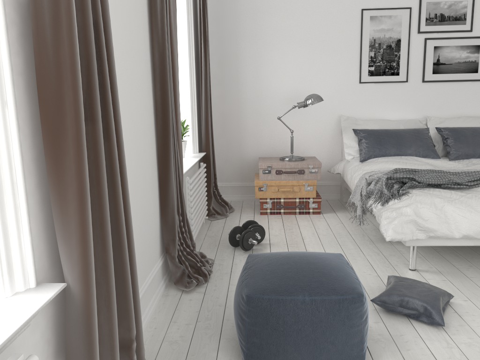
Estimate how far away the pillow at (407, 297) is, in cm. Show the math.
Endpoints: (371, 299), (444, 323)
Physical size ≈ 44.0 cm
Apparent size = √((444 - 371)² + (323 - 299)²) = 77 px
Focal length ≈ 420 px
Distance from the camera = focal length · physical size / apparent size = 420 · 44.0 / 77 = 240.0 cm
